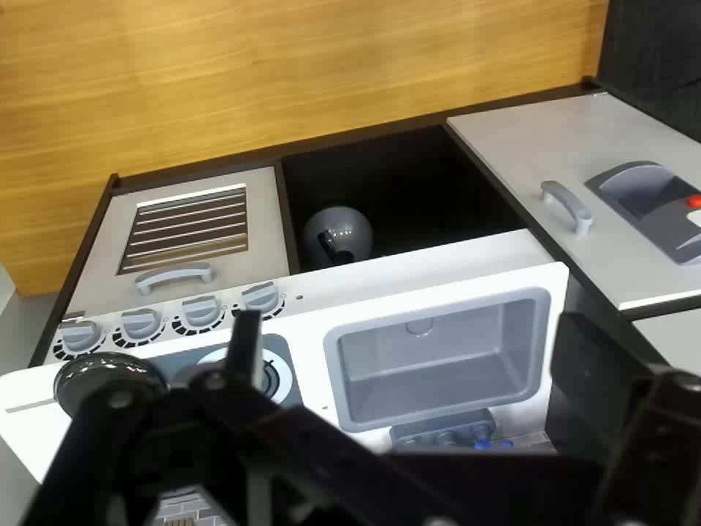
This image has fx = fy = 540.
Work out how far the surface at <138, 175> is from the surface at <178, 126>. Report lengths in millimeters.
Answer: Just about 129 millimeters.
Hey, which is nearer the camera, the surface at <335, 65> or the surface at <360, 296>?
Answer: The surface at <360, 296>, it seems.
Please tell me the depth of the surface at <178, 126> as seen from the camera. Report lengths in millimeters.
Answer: Its depth is about 988 millimeters.
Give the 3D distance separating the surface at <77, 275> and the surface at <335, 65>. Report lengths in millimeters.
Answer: It comes to 576 millimeters.
